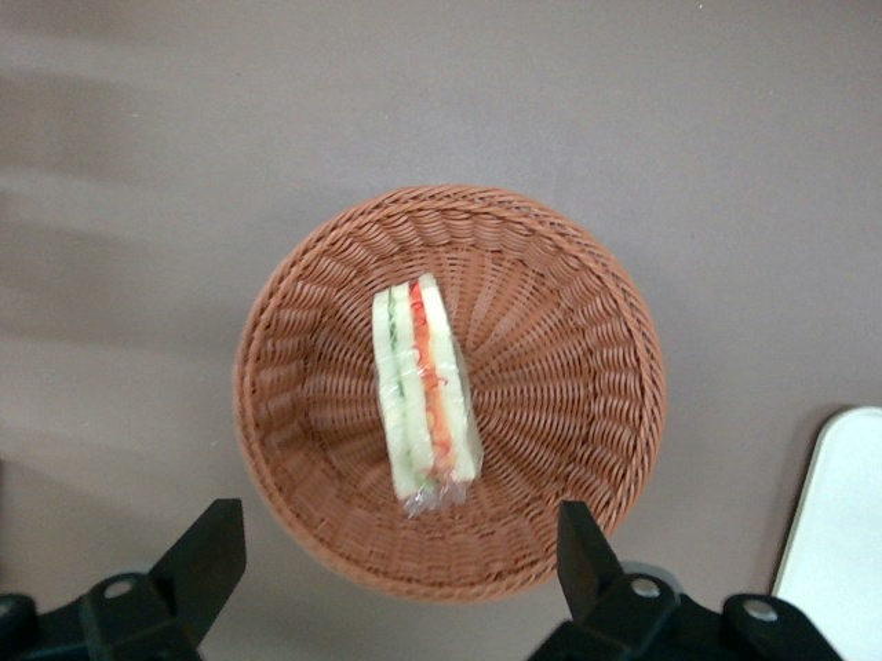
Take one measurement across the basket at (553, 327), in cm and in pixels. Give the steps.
Actual size: about 28.9 cm
Opposite edges: (279, 518), (618, 264)
Size in pixels = sqrt((618 - 279)^2 + (518 - 264)^2) = 424 px
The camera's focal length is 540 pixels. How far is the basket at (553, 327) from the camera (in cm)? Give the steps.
Distance = focal length * actual size / size in pixels = 540 * 28.9 / 424 = 36.8 cm
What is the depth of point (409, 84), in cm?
38.4
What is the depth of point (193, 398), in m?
0.421
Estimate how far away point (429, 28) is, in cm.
37.9
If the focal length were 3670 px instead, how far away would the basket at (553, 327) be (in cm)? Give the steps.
Distance = focal length * actual size / size in pixels = 3670 * 28.9 / 424 = 250.1 cm
